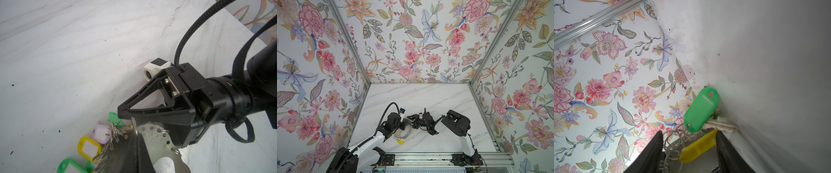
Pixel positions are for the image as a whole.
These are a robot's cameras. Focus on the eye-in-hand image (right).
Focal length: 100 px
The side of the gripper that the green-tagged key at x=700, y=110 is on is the right.
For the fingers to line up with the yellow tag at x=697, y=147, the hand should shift 0.01 meters right.
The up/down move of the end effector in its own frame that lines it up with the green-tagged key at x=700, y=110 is 0.02 meters up.
